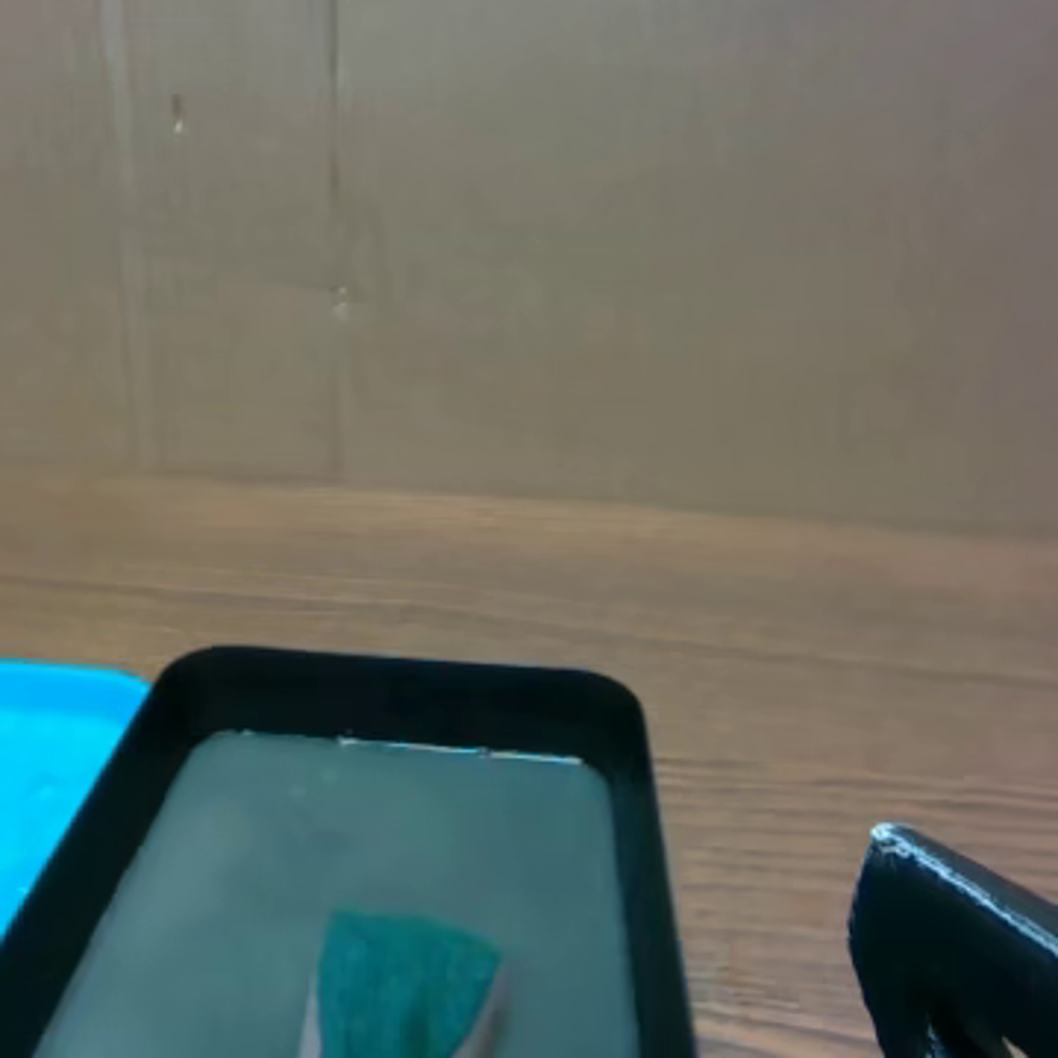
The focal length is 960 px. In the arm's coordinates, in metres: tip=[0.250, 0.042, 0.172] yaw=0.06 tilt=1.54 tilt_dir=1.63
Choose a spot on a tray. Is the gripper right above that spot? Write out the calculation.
Tray: pixel (495, 709)
Where the gripper would land: below the image
Gap right in the image ≈ 0.040 m
Gap up in the image ≈ 0.244 m
Image right, in the arm's axes = (cos(yaw), sin(yaw)) = (cos(0.06), sin(0.06)) = (0.998, 0.060)
Image up, in the arm's axes = (-sin(yaw), cos(yaw)) = (-0.060, 0.998)
Move = gap right × image right + gap up × image up = 0.040 × (0.998, 0.060) + 0.244 × (-0.060, 0.998) = (0.025, 0.246) m
Target = tip + move = (0.250, 0.042) + (0.025, 0.246) = (0.275, 0.288) m
Distance to move = √(0.025² + 0.246²) = 0.247 m
Lined up (within 0.02 m)? 0.247 ≥ 0.02, so no
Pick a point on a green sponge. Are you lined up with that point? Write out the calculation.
Green sponge: pixel (409, 974)
Where the gripper would land: below the image
Gap right in the image ≈ 0.003 m
Gap up in the image ≈ 0.124 m
Image right, in the arm's axes = (cos(yaw), sin(yaw)) = (cos(0.06), sin(0.06)) = (0.998, 0.060)
Image up, in the arm's axes = (-sin(yaw), cos(yaw)) = (-0.060, 0.998)
Move = gap right × image right + gap up × image up = 0.003 × (0.998, 0.060) + 0.124 × (-0.060, 0.998) = (-0.004, 0.124) m
Target = tip + move = (0.250, 0.042) + (-0.004, 0.124) = (0.246, 0.166) m
Distance to move = √((-0.004)² + 0.124²) = 0.124 m
Lined up (within 0.02 m)? 0.124 ≥ 0.02, so no
